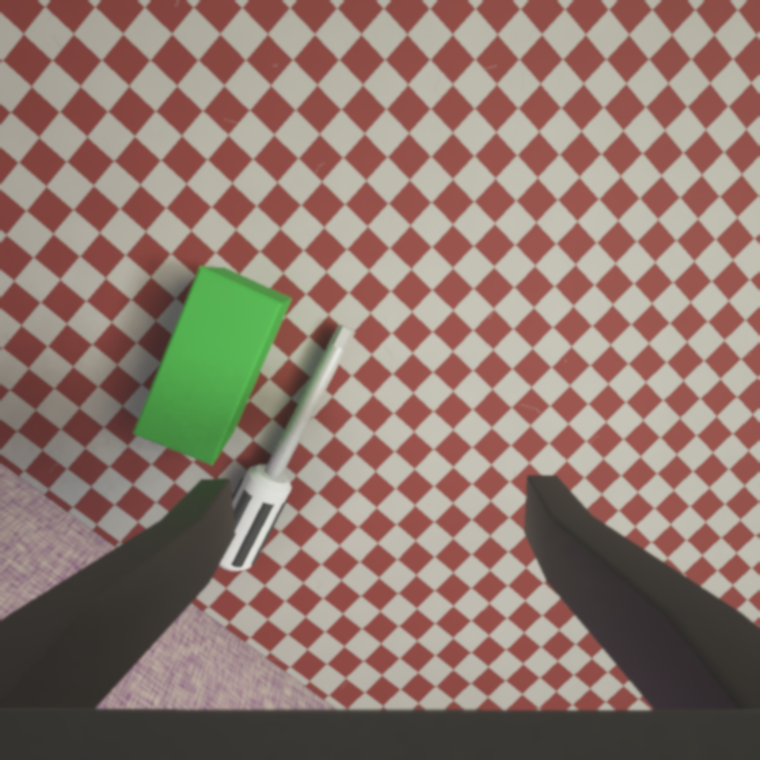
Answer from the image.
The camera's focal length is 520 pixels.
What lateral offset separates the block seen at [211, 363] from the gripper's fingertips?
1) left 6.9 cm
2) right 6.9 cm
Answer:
1
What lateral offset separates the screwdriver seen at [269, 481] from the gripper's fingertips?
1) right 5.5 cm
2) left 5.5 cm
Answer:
2
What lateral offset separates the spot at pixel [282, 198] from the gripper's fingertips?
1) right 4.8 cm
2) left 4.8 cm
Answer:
2
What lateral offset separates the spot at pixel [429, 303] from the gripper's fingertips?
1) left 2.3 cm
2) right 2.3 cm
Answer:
2
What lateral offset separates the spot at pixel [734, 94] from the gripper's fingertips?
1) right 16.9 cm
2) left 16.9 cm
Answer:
1
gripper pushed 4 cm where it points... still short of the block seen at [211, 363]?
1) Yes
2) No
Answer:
1
